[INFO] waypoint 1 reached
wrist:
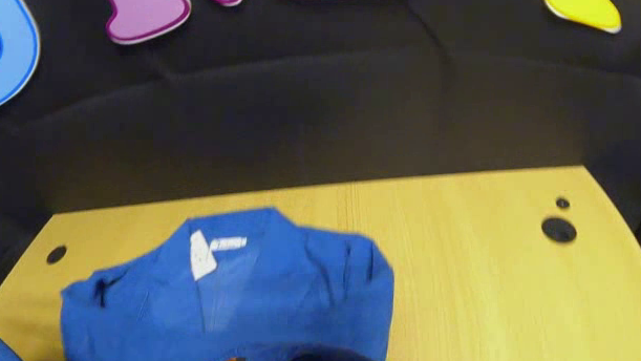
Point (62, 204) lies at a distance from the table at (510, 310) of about 82cm.
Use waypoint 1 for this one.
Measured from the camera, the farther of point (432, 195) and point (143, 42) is point (432, 195).
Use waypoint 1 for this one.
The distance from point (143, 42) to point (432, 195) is 46cm.
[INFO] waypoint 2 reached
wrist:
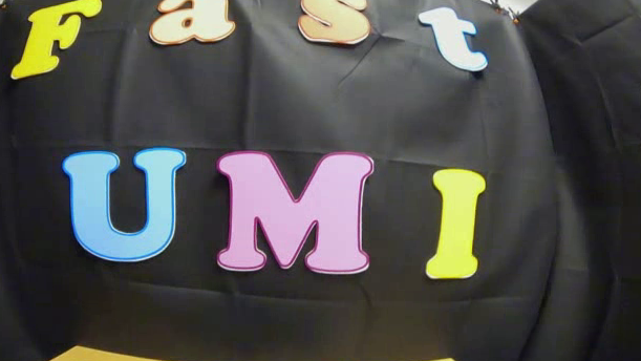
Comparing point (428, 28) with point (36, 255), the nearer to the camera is point (36, 255).
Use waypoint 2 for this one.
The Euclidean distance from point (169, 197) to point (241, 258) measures 24cm.
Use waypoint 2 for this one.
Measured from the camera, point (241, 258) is 76cm away.
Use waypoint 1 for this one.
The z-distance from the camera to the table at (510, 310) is 31cm.
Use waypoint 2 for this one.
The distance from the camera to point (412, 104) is 86cm.
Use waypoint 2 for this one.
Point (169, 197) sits 74cm from the camera.
